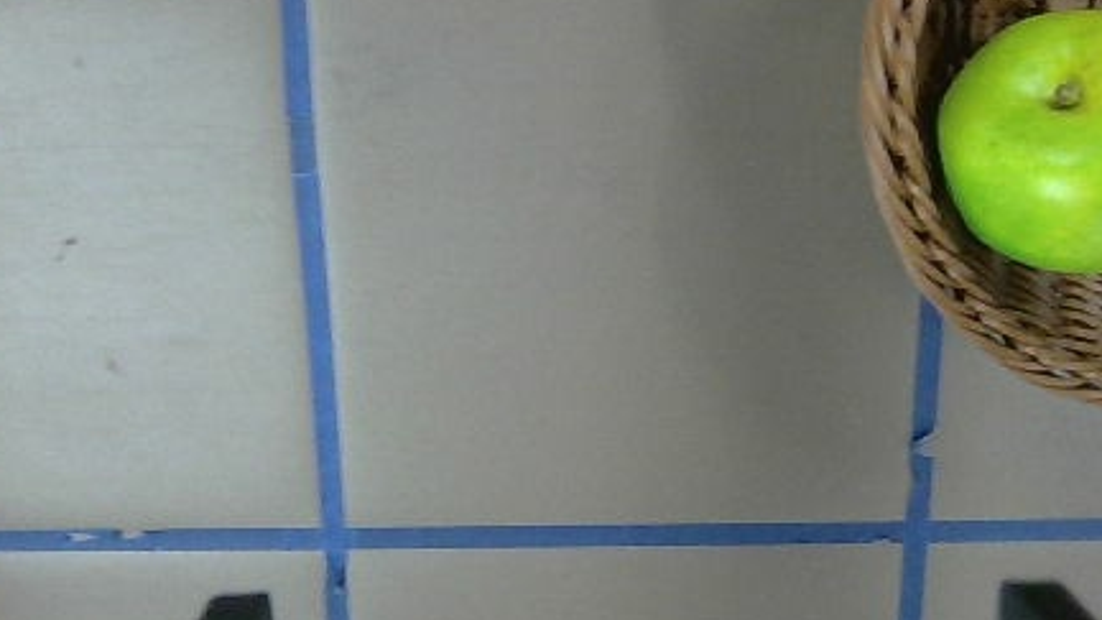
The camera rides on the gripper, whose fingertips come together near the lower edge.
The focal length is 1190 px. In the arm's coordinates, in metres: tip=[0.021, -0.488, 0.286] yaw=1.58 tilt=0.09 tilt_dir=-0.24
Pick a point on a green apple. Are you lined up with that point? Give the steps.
Green apple: at (1077, 123)
Going straight down, the gripper lands at: (591, 186)
Gap right in the image ≈ 0.146 m
Gap up in the image ≈ 0.033 m
Image right, in the arm's axes = (cos(yaw), sin(yaw)) = (cos(1.58), sin(1.58)) = (-0.009, 1.000)
Image up, in the arm's axes = (-sin(yaw), cos(yaw)) = (-1.000, -0.009)
Move = gap right × image right + gap up × image up = 0.146 × (-0.009, 1.000) + 0.033 × (-1.000, -0.009) = (-0.034, 0.146) m
Goal = tip + move = (0.021, -0.488) + (-0.034, 0.146) = (-0.013, -0.342) m
Distance to move = √((-0.034)² + 0.146²) = 0.150 m
Lined up (within 0.02 m)? 0.150 ≥ 0.02, so no
